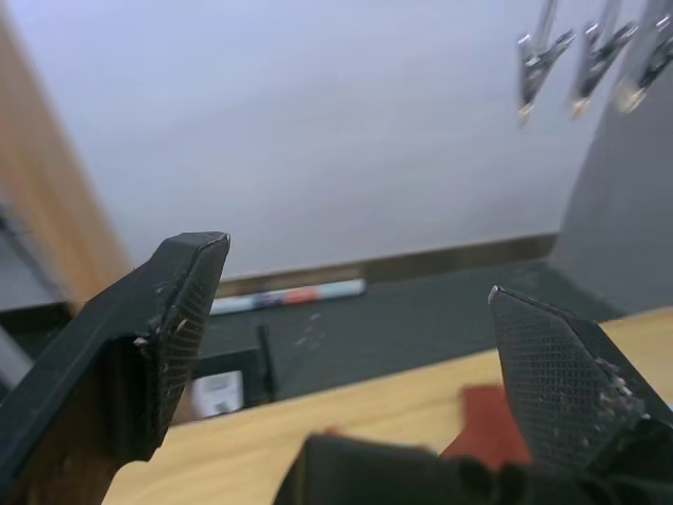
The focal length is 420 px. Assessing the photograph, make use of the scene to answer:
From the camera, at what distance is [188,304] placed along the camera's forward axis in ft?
0.233

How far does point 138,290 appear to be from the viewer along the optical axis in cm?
6.7

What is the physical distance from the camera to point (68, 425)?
0.198 ft

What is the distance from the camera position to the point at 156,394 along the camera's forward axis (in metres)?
0.066

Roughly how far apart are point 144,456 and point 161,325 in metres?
0.027

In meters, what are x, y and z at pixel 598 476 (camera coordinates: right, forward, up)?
(0.042, 0.065, -0.036)

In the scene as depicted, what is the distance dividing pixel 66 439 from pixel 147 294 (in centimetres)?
2.4

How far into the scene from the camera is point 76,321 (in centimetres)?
6.4

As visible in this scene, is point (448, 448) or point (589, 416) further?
point (448, 448)

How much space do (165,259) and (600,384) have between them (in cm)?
7.8

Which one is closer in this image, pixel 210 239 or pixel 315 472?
pixel 315 472

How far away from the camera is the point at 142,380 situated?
64 mm

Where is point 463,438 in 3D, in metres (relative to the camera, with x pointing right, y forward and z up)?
(0.094, 0.303, -0.137)

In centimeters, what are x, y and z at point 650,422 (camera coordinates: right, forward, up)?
(4.7, 6.0, -2.5)

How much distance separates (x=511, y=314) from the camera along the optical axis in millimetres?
95

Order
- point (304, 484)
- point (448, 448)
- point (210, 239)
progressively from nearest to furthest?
1. point (304, 484)
2. point (210, 239)
3. point (448, 448)

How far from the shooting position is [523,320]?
0.090 meters

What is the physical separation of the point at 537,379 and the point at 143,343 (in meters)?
0.073

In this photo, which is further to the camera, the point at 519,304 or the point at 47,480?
the point at 519,304

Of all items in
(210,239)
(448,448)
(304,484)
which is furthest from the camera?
(448,448)

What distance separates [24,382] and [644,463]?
0.312 feet

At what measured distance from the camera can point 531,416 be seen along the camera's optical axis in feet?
0.269
